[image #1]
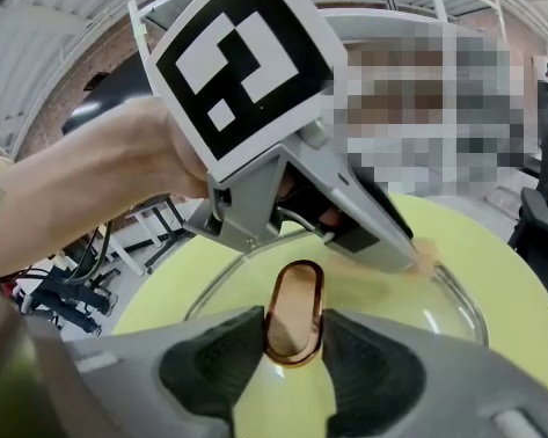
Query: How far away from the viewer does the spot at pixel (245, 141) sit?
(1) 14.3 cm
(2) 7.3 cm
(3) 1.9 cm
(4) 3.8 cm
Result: (2)
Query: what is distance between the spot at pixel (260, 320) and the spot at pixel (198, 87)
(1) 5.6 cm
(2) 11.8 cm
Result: (2)
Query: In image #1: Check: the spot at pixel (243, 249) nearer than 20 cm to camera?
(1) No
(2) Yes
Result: (2)
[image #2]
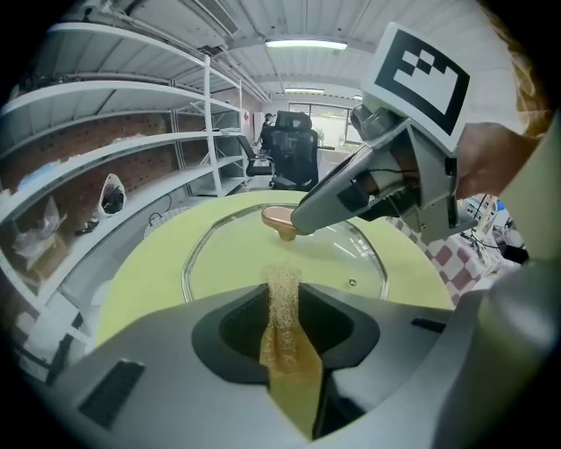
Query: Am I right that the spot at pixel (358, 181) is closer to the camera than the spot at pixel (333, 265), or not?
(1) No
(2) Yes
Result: (2)
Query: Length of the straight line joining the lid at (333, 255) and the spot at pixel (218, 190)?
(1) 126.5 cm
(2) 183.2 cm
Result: (2)
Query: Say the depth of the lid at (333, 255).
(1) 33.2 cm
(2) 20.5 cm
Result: (2)
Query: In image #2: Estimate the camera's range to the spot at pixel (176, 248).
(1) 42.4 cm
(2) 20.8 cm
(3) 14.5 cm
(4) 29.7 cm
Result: (2)
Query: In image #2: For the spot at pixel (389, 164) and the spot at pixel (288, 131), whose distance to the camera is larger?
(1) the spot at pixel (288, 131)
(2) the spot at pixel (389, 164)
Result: (1)
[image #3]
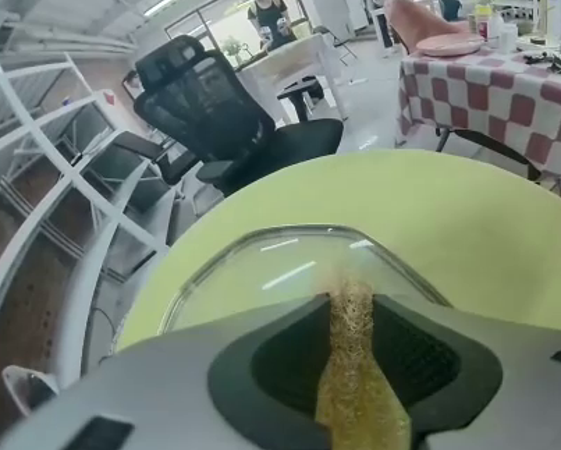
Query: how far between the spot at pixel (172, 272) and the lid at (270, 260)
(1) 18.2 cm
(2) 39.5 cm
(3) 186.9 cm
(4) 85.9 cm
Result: (1)
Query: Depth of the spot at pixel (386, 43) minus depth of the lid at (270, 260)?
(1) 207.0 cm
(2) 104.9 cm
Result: (1)
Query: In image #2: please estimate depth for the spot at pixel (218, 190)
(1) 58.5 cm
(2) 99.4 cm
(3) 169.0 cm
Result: (3)
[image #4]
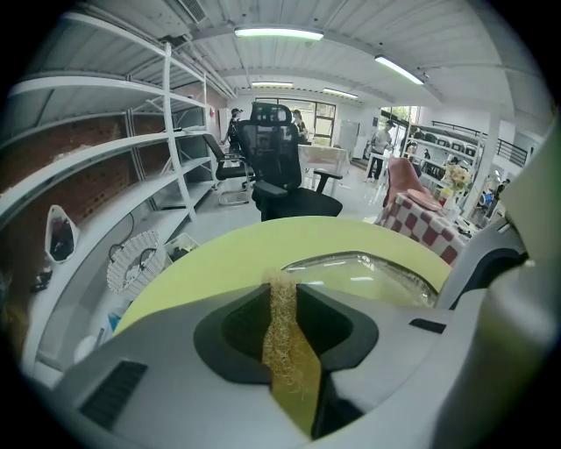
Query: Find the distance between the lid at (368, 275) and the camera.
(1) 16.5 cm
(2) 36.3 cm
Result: (1)
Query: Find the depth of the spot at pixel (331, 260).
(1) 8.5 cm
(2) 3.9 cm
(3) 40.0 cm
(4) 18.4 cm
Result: (4)
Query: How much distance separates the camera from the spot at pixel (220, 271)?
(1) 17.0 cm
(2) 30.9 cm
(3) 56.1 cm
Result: (1)
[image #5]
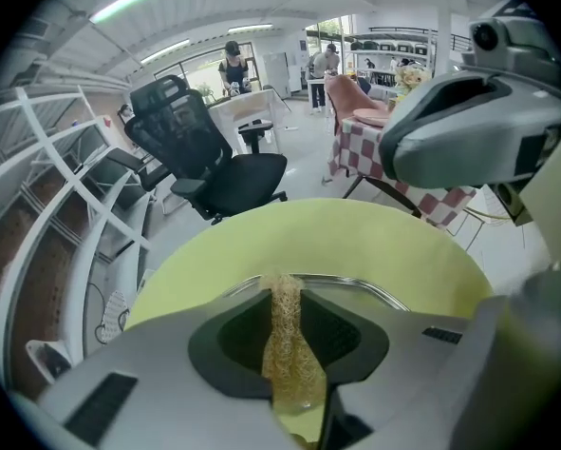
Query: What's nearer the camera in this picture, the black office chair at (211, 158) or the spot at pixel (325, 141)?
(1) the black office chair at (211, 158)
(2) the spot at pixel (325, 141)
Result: (1)
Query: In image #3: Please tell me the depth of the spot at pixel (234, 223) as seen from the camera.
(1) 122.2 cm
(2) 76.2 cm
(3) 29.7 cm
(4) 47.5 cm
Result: (3)
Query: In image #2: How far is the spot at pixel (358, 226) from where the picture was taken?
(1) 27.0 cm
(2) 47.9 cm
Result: (1)
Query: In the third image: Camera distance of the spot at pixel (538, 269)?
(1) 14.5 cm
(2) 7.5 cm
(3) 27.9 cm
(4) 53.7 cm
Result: (2)
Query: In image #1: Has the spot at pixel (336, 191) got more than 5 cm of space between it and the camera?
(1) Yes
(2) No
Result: (1)
